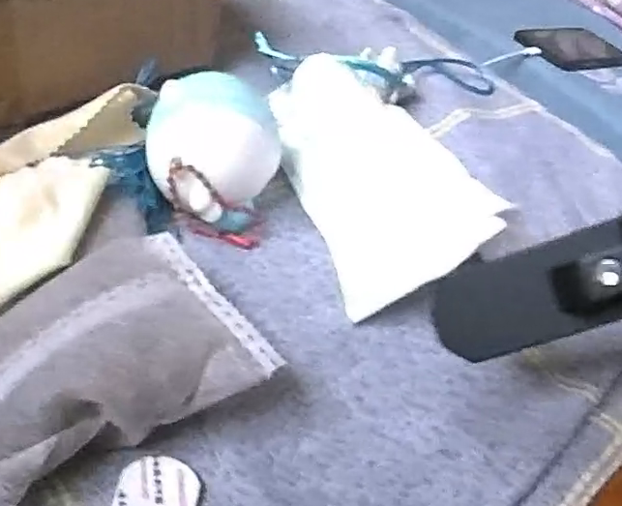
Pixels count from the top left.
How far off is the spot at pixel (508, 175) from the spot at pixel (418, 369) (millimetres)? I get 121mm.
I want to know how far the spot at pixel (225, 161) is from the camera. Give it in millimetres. The spot at pixel (225, 161) sits about 228mm away.
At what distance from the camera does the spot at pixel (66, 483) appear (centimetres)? Estimated at 16.5cm.
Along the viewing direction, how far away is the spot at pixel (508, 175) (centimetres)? 30.2cm, roughly.
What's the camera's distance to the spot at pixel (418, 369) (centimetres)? Maybe 21.7cm.
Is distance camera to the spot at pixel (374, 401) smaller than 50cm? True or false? true
